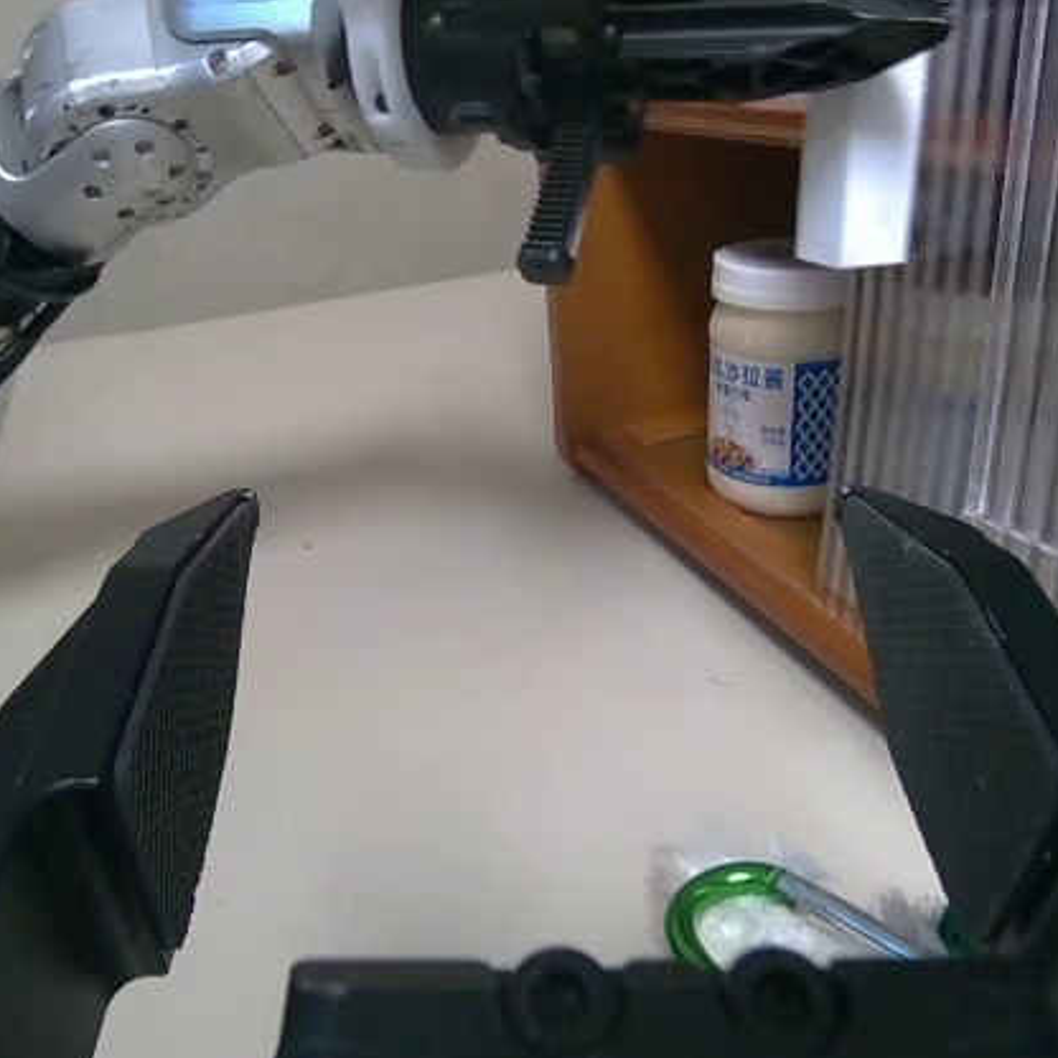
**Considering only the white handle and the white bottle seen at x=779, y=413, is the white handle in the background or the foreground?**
the foreground

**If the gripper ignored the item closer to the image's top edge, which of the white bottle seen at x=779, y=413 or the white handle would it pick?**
the white bottle

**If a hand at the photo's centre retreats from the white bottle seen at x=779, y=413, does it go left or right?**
left

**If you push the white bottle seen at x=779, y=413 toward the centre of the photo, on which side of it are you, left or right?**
right

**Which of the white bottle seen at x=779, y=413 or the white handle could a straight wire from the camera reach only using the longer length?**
the white bottle

